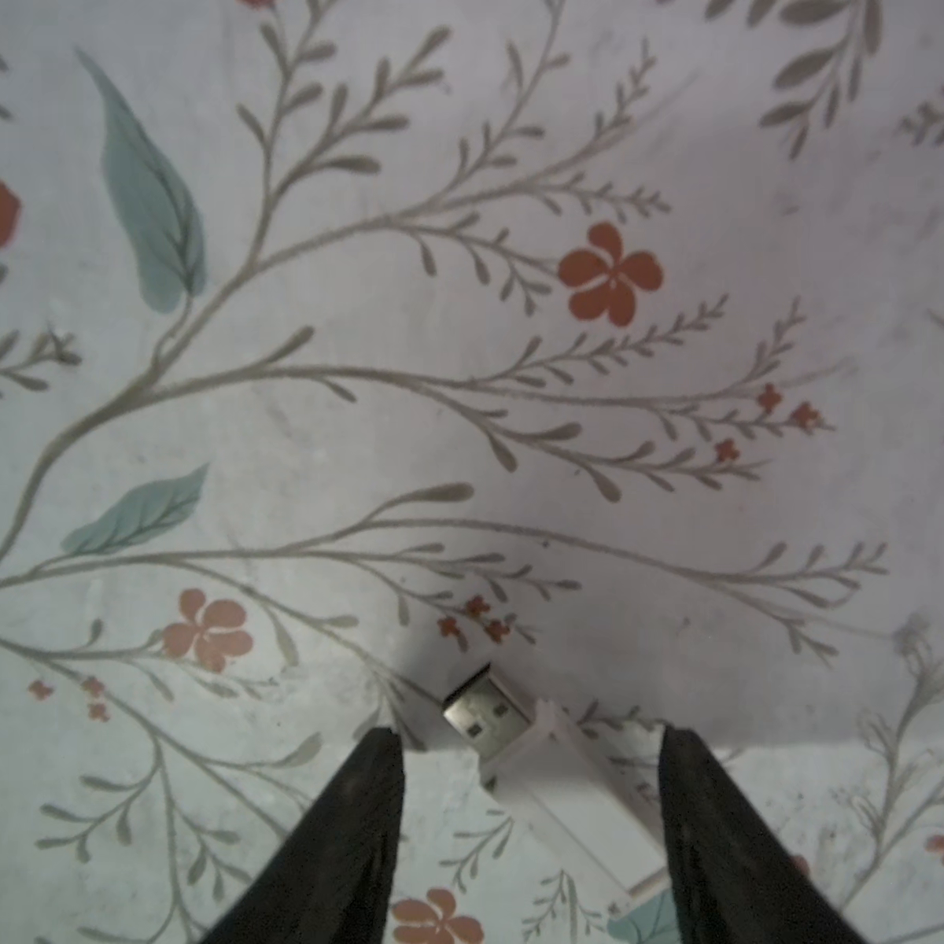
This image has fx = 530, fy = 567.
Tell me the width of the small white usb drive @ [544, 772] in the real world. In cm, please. 1.8 cm
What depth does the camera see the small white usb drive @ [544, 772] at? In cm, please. 9.5 cm
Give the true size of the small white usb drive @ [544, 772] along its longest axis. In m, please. 0.054 m
